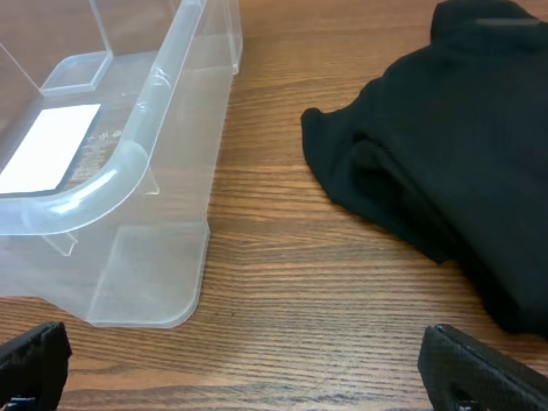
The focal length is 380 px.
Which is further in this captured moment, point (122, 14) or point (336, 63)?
point (122, 14)

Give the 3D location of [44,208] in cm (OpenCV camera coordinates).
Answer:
(-9.0, 0.1, 14.1)

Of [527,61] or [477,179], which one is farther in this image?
[527,61]

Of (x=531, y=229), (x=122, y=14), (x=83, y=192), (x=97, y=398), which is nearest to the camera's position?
(x=83, y=192)

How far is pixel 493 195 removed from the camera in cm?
19.4

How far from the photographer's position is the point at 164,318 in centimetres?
22.3

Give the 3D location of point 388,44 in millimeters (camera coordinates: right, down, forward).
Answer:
(116, -165, 397)

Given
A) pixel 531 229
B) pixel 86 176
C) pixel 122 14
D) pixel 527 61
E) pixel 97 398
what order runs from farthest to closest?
pixel 122 14 → pixel 86 176 → pixel 527 61 → pixel 97 398 → pixel 531 229

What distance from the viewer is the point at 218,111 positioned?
32.4 cm

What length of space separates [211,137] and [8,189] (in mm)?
194

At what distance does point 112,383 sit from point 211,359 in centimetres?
5.9

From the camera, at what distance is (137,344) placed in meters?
0.223

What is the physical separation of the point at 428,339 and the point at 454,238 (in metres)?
0.115

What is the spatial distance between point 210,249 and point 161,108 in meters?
0.136

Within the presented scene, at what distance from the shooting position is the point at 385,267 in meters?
0.238

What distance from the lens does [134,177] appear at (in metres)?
0.138

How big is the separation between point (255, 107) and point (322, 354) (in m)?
0.234

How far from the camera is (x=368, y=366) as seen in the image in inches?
7.96

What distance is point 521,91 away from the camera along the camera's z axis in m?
0.229

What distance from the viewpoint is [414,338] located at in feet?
0.686

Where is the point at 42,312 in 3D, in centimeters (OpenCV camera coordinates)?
(-15.8, 7.3, 24.4)

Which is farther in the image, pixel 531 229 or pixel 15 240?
pixel 531 229

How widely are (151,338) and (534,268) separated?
0.660ft
